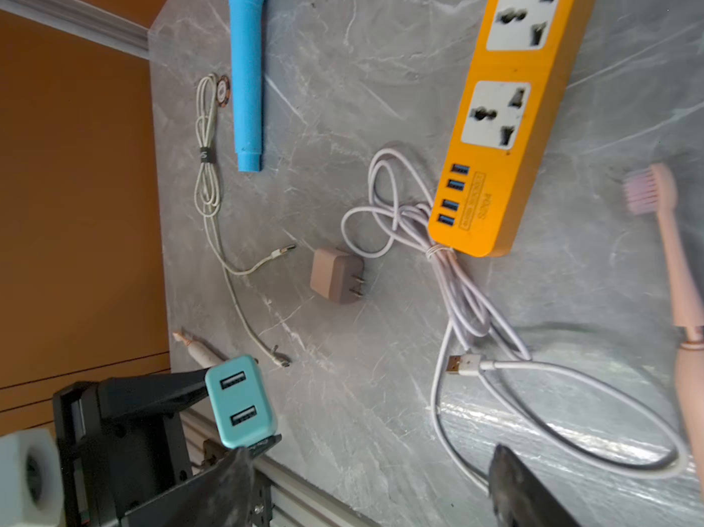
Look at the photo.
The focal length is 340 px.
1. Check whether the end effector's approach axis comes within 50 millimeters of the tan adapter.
no
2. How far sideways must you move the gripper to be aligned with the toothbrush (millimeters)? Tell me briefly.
I'd say 151 millimeters right.
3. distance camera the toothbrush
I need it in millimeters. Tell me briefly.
Around 156 millimeters.
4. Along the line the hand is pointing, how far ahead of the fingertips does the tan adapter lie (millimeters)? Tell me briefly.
210 millimeters ahead.
